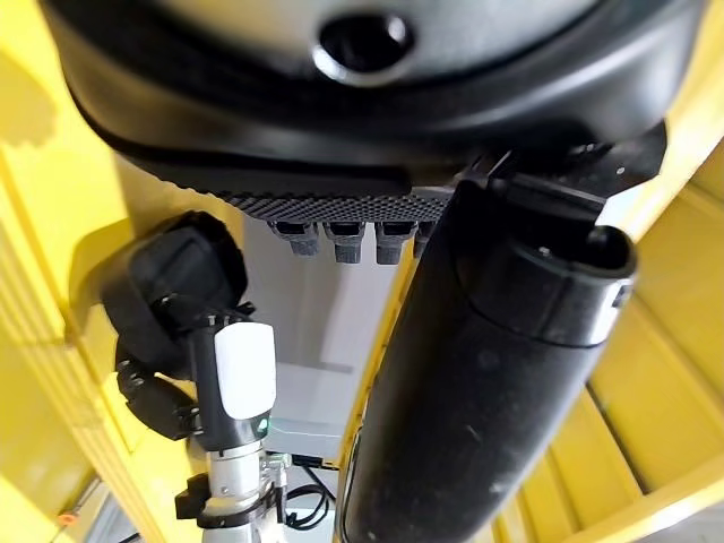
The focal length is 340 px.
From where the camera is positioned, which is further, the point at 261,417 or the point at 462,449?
the point at 261,417

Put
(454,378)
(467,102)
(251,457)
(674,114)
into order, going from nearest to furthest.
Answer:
(467,102) < (454,378) < (674,114) < (251,457)

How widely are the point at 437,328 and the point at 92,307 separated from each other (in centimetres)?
36.4

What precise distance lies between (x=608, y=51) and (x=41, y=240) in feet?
1.124

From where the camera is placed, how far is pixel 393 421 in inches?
3.15

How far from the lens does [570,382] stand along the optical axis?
0.214ft

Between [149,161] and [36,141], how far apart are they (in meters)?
0.259

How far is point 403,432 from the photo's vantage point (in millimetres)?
79

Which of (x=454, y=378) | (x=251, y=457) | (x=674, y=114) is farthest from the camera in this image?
(x=251, y=457)

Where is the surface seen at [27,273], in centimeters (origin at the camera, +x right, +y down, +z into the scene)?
(-26.3, -0.9, 25.6)

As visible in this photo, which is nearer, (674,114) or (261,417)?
(674,114)

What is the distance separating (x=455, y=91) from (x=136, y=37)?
4.2 cm

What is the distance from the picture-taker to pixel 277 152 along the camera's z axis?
0.056m

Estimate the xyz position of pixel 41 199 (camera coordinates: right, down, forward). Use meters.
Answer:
(-0.237, -0.061, 0.240)

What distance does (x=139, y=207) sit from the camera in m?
0.351

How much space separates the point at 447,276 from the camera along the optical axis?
0.064 meters

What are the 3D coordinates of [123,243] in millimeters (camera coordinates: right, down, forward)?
(-248, -41, 336)

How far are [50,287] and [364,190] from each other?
1.067 ft

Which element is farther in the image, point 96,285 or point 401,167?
point 96,285

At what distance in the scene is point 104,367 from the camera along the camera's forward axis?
0.339 metres

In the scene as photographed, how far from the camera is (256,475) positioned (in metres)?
0.302

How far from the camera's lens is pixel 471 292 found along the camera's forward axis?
2.40 inches

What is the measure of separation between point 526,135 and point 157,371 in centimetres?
35.3
